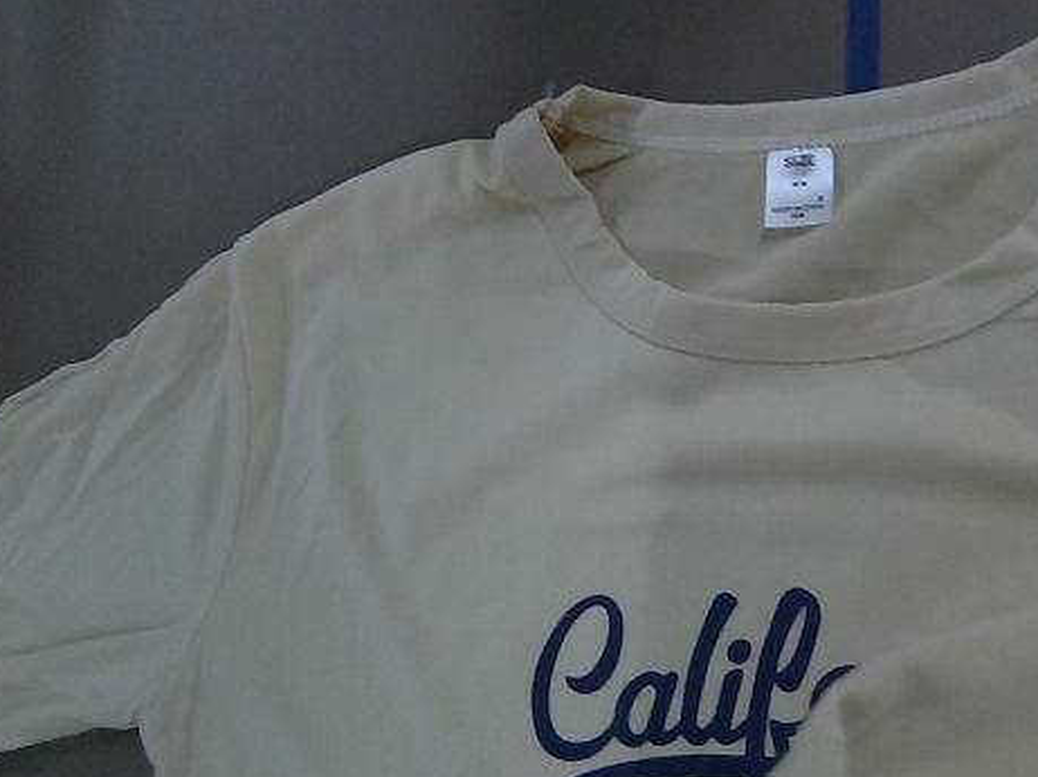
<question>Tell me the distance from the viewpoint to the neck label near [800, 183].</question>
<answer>approx. 0.316 meters</answer>
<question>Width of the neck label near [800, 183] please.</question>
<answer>approx. 0.022 meters</answer>
